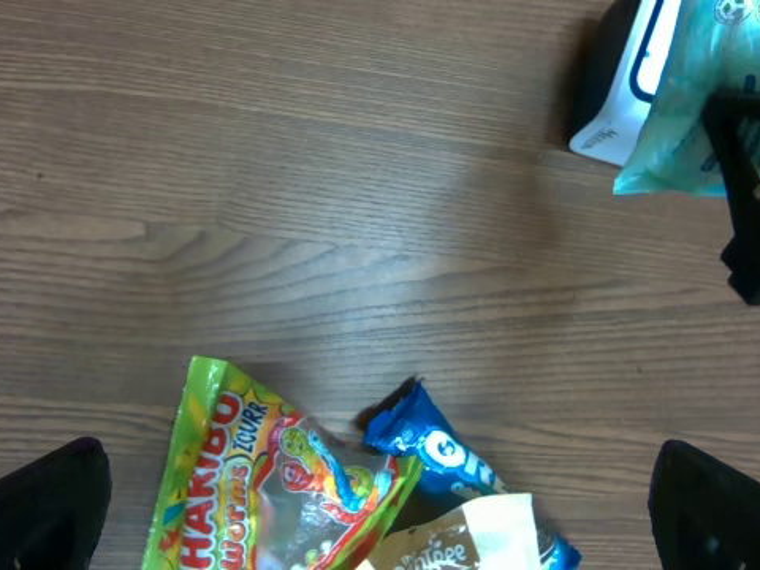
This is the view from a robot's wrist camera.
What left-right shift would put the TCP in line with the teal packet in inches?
6.7 inches to the right
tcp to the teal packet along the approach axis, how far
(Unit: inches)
7.3 inches
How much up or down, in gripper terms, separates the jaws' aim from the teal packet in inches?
2.8 inches up
